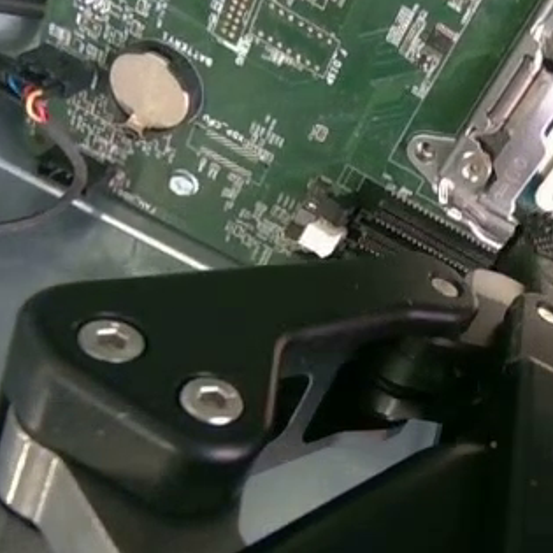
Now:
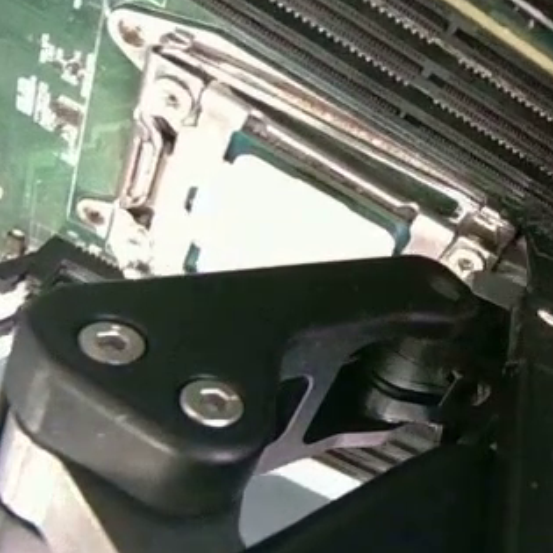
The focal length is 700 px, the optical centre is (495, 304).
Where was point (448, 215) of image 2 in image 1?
out of view
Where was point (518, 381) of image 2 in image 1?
on the gripper
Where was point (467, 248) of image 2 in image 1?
out of view
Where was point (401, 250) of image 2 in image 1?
out of view
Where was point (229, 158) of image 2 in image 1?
out of view
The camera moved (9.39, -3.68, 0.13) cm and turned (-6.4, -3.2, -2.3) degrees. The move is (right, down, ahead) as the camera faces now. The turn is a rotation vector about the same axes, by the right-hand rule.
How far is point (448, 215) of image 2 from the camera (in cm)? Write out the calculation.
In image 1: out of view, so can't triangulate
Depth by eye ≈ 15.3 cm
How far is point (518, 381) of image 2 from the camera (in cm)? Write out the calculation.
In image 1: it moves with the camera, so can't triangulate
Depth by eye ≈ 9.3 cm
